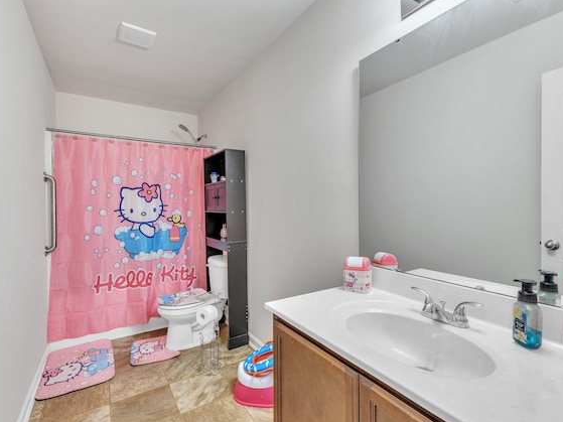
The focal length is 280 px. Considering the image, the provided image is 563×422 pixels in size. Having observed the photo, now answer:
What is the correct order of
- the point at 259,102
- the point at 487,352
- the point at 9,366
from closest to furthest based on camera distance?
the point at 487,352
the point at 9,366
the point at 259,102

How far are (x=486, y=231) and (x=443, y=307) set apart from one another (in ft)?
1.04

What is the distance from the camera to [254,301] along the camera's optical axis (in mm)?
2335

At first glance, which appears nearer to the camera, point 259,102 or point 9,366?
point 9,366

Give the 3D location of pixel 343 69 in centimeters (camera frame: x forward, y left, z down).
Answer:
(151, -34, -76)

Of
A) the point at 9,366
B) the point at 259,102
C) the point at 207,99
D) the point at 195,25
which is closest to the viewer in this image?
the point at 9,366

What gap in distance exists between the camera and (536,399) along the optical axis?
0.59 meters

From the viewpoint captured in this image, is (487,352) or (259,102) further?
(259,102)

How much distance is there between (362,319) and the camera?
109cm

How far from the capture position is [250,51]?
219 cm

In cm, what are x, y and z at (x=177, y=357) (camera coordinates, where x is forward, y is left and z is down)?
(221, 83, 117)

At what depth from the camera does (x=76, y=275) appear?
230cm

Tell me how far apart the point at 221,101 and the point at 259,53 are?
81 cm

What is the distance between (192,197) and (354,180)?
1839mm

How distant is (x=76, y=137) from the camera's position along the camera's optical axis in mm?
2313

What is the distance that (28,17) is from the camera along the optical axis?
1735mm

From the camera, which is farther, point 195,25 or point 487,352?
point 195,25

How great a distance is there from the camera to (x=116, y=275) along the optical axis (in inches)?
96.6

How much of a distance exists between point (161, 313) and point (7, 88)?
5.87ft

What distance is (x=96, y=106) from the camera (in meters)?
3.01

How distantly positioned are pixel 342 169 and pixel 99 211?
2.11 meters

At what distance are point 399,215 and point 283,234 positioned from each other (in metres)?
0.89

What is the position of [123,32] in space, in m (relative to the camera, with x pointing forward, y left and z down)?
(1.90, 1.09, -1.23)
